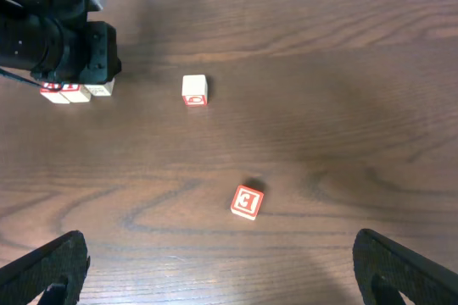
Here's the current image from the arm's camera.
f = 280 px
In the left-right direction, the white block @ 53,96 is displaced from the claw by 23.7 centimeters to the left.
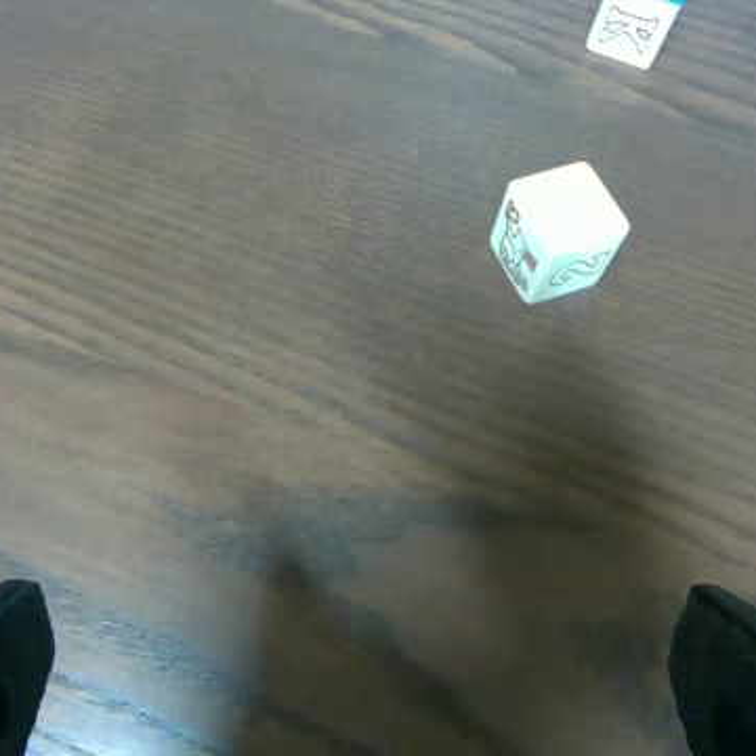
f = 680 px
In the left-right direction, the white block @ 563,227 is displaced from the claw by 6.4 centimeters to the right.
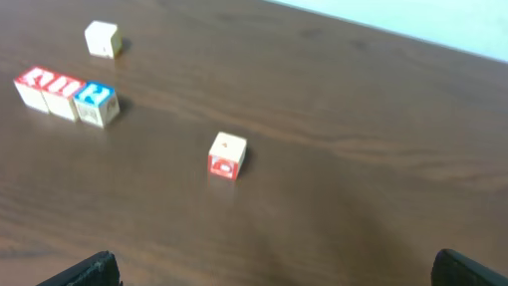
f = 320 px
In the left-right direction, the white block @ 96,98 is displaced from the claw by 17.6 centimeters to the left.
